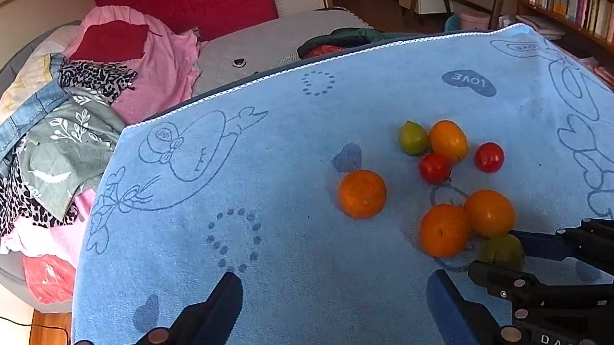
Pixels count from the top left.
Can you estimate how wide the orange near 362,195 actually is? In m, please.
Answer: 0.038
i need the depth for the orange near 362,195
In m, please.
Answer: 0.226
